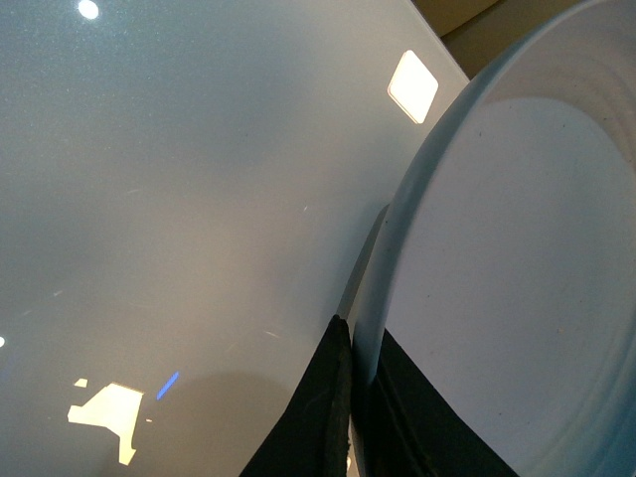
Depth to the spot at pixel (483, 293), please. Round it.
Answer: Somewhere near 14 centimetres.
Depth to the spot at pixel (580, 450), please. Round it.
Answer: Somewhere near 17 centimetres.
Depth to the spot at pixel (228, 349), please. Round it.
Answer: Somewhere near 39 centimetres.
